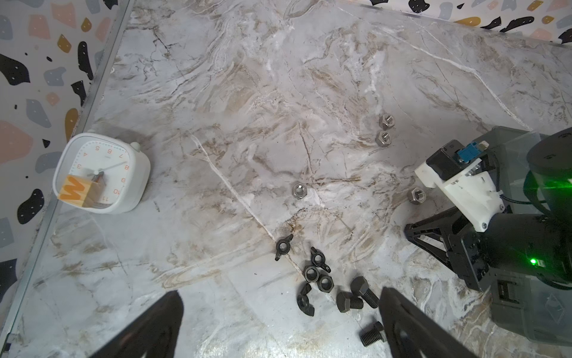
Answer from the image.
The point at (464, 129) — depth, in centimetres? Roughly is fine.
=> About 39 centimetres.
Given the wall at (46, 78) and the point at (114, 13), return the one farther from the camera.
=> The point at (114, 13).
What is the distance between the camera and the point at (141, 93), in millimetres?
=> About 334 millimetres.
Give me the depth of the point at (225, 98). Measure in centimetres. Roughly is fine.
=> About 35 centimetres.
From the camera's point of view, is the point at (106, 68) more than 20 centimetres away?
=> Yes.
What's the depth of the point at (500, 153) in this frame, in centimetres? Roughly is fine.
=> About 33 centimetres.
